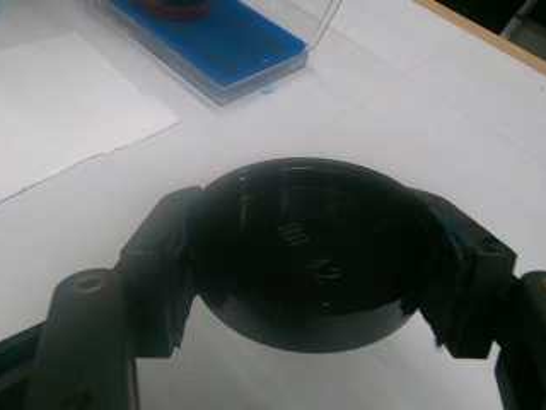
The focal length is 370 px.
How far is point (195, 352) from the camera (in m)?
0.139
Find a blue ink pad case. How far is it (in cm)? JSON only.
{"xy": [229, 48], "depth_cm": 24.5}
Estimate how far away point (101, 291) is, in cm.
6.7
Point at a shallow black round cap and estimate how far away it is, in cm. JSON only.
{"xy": [309, 243], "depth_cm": 10.4}
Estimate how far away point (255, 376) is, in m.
0.138
